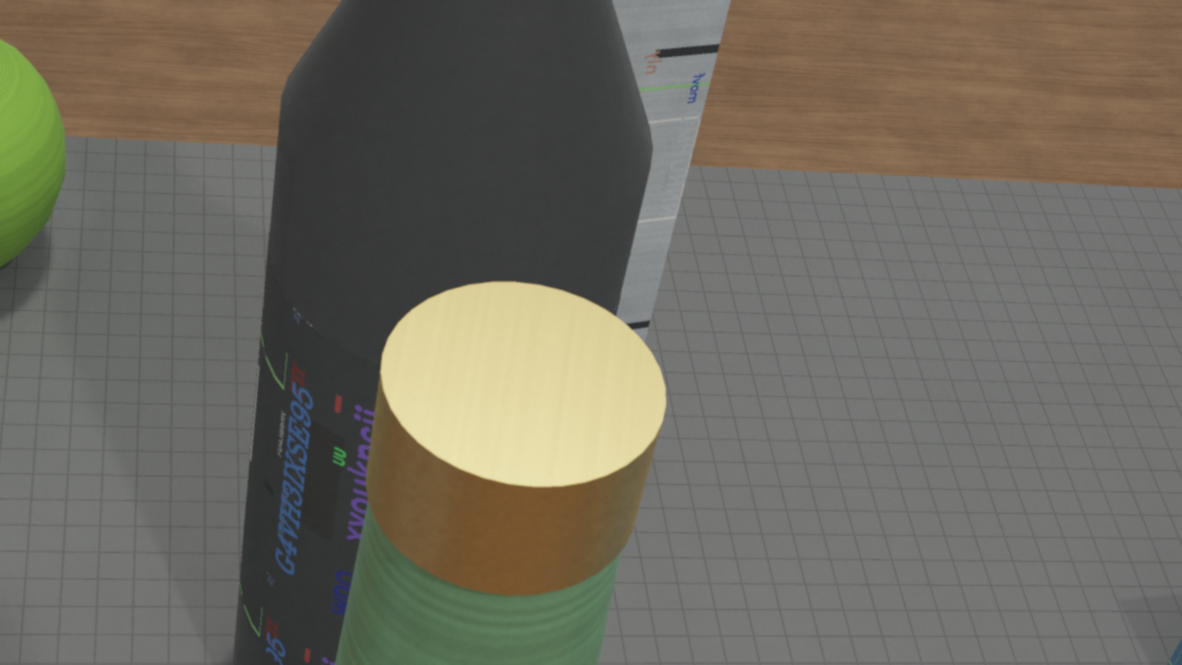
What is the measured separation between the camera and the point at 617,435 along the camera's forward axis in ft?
0.741

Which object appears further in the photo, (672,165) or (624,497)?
(672,165)

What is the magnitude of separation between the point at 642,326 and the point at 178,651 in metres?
0.161

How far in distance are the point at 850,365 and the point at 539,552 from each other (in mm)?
473

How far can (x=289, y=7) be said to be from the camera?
6.720ft

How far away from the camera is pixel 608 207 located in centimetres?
43.0

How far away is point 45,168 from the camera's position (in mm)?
627

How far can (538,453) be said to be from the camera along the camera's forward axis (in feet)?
0.729

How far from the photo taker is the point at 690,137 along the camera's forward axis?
1.920 ft

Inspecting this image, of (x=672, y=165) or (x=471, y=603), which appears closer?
(x=471, y=603)

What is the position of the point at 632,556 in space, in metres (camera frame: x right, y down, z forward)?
(0.012, 0.063, 0.618)

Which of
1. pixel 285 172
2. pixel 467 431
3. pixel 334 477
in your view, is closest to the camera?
pixel 467 431

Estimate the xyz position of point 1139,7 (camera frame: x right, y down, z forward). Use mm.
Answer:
(571, -338, 2292)

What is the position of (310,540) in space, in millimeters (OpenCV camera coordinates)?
(-62, 46, 486)

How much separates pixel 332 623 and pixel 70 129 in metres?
1.444

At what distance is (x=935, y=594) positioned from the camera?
626 millimetres

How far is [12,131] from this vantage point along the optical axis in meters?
0.614

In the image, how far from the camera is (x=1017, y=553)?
0.643m

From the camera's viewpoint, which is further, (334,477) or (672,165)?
(672,165)

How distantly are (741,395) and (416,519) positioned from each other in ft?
1.476

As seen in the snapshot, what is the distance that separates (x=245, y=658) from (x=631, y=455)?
1.094 feet

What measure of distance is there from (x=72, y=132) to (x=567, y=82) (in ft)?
4.999

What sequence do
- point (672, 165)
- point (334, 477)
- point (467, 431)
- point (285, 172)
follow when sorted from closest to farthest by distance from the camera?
point (467, 431), point (285, 172), point (334, 477), point (672, 165)
